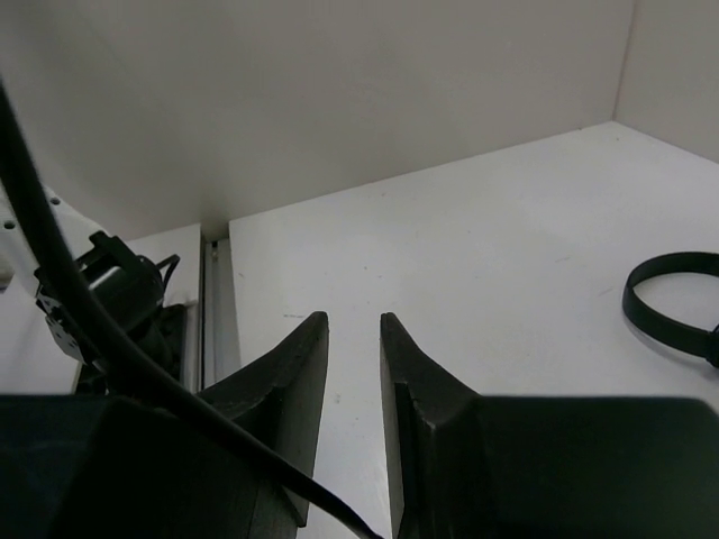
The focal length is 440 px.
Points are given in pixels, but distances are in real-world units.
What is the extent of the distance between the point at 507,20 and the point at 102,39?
1.755ft

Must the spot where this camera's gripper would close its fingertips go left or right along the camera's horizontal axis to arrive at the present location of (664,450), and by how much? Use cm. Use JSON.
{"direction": "right", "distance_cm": 2.7}

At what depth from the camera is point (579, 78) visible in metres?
0.720

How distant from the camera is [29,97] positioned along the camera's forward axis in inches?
20.29

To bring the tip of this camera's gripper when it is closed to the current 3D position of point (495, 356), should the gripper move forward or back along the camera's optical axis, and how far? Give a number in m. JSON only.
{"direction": "forward", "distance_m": 0.257}

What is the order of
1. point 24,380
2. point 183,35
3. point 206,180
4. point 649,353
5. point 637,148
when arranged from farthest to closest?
1. point 637,148
2. point 206,180
3. point 183,35
4. point 24,380
5. point 649,353

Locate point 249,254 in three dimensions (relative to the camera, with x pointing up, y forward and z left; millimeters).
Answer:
(16, 602, 163)

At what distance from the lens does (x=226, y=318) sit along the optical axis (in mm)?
519

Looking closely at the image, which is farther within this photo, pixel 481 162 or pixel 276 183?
pixel 481 162

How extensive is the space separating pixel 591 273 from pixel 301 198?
0.427m

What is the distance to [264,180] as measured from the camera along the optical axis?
66.2 centimetres

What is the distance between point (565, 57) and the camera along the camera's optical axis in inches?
27.33

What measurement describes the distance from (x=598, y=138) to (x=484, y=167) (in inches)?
8.28

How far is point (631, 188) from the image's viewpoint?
0.601 m

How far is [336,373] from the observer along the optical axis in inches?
16.39

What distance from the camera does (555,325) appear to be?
42.6cm

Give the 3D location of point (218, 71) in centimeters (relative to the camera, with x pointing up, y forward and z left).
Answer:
(25.2, 56.4, 19.4)

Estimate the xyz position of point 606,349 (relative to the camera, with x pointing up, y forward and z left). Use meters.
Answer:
(-0.075, 0.394, -0.213)

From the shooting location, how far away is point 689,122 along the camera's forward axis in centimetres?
64.7

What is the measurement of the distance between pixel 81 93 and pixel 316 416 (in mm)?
580

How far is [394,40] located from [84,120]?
418 mm

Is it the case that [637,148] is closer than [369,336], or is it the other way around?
[369,336]

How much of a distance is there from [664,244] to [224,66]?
576mm

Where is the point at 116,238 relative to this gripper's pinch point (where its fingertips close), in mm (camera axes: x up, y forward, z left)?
(42, 212, 203)

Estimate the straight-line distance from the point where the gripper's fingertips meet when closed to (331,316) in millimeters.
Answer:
334

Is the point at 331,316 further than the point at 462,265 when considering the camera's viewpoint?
No

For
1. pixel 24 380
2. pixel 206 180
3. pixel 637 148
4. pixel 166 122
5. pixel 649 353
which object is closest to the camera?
pixel 649 353
